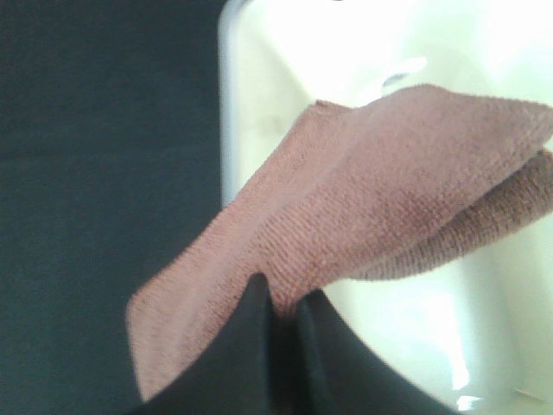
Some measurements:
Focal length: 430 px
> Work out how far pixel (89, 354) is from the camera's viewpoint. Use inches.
about 18.5 inches
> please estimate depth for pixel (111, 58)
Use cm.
about 58.5 centimeters
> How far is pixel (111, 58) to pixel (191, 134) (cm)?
about 16.5 centimeters
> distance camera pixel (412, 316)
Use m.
about 0.445 meters
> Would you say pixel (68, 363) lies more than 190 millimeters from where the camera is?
yes
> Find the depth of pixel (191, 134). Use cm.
about 53.8 centimeters
